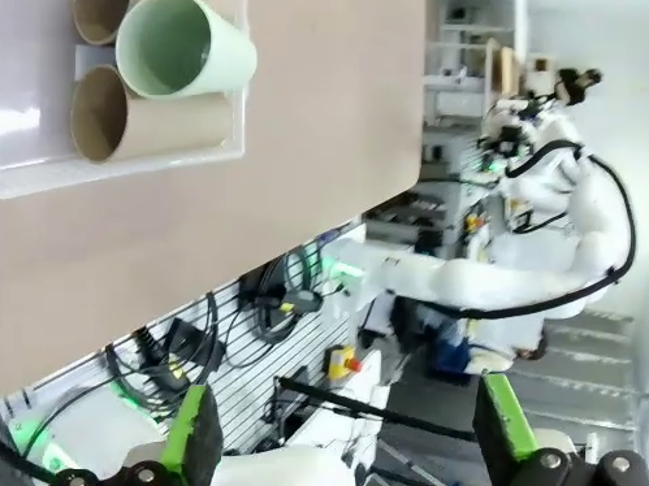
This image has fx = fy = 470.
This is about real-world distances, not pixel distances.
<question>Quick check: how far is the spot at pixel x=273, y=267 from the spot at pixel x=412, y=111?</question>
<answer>~519 mm.</answer>
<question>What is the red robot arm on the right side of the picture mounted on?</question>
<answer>The arm there is white, not red.</answer>
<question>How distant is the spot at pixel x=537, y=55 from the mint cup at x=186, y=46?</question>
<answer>~4583 mm.</answer>
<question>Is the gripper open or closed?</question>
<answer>Open.</answer>
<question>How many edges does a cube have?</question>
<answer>12.</answer>
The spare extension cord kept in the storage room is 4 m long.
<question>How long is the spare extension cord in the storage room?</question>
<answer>4 m.</answer>
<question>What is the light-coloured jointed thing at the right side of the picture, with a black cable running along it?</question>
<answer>A robot arm.</answer>
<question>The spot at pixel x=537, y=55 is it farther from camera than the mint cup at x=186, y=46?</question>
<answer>Yes.</answer>
